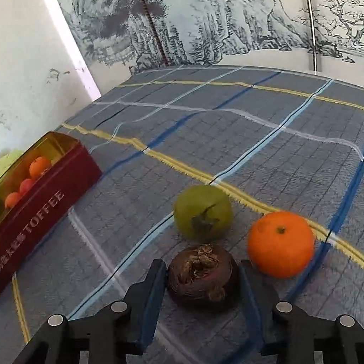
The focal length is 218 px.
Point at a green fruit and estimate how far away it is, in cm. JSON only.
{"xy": [203, 212], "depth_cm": 12.7}
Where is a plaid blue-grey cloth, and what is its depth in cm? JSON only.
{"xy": [305, 139], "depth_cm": 19.6}
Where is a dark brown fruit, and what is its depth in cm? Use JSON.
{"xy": [203, 277], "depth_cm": 10.7}
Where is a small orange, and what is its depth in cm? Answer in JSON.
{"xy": [280, 244], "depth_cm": 10.2}
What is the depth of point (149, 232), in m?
0.17
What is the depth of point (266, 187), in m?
0.17
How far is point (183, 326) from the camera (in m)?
0.11
